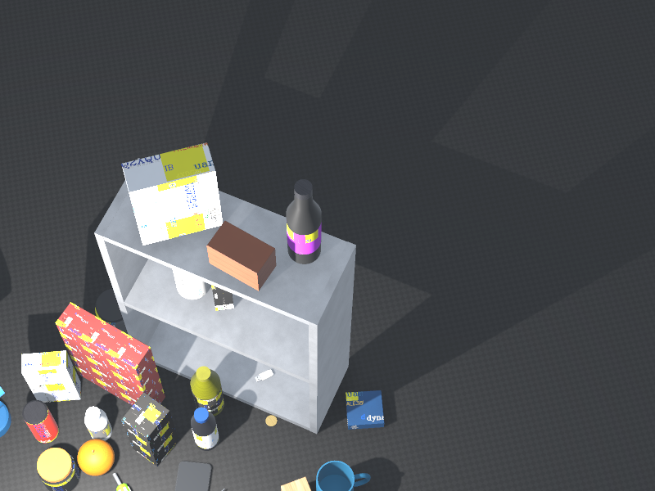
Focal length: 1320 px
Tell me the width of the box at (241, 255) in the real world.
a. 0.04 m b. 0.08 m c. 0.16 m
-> b
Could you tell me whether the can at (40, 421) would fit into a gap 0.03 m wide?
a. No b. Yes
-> a
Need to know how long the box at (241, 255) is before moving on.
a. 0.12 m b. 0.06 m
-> a
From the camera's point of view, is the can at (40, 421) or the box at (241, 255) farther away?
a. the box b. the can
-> b
